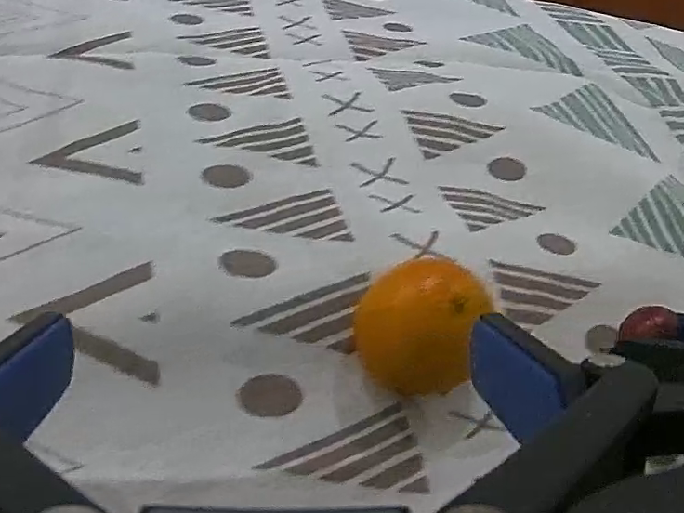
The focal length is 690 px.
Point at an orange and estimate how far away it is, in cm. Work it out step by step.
Location: (418, 310)
Edge pixels: (393, 391), (443, 258)
Apparent size = √((443 - 393)² + (391 - 258)²) = 142 px
Actual size ≈ 4.1 cm
Depth = focal length × actual size / apparent size = 690 × 4.1 / 142 = 19.9 cm
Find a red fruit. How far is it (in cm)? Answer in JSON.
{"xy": [655, 319], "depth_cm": 17.8}
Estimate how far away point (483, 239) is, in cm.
24.9
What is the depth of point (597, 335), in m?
0.222
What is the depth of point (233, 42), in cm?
35.2
